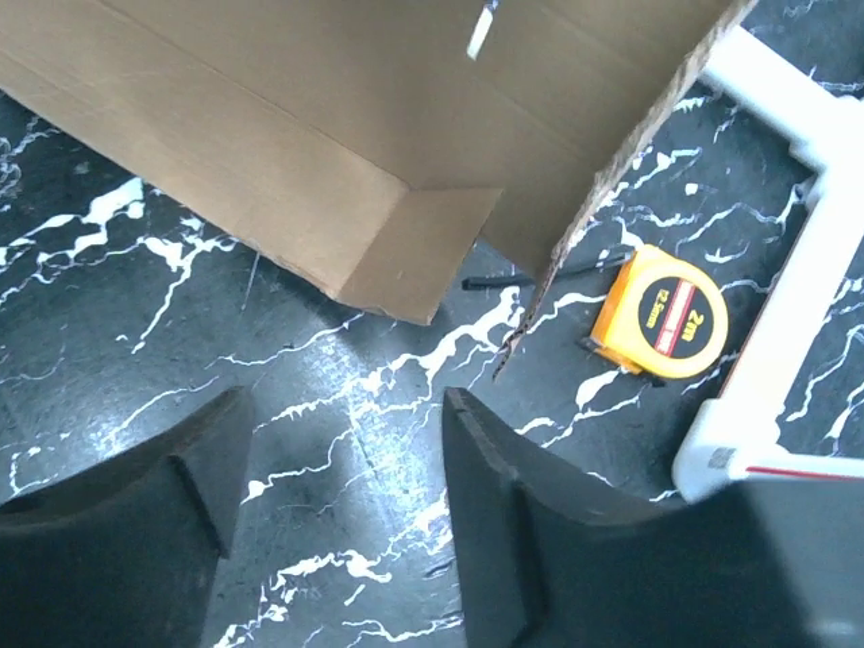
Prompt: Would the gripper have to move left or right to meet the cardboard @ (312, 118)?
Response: Left

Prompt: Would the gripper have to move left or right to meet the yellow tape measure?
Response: Right

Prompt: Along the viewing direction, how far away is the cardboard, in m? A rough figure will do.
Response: 0.26 meters

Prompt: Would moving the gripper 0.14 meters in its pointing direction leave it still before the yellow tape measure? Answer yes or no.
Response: No

